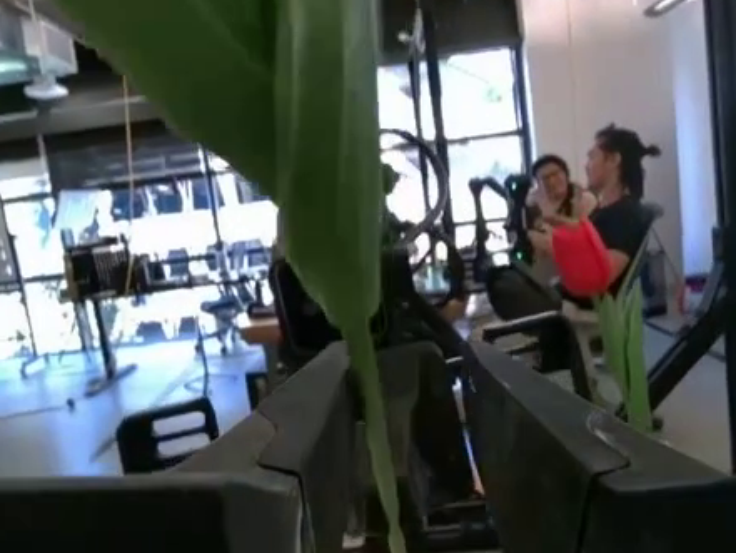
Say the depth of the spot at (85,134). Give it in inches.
around 160 inches

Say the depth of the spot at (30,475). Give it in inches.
around 109 inches

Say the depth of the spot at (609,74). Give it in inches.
around 141 inches

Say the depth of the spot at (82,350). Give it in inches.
around 166 inches

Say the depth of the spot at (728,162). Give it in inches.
around 19 inches

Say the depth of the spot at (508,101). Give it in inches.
around 152 inches

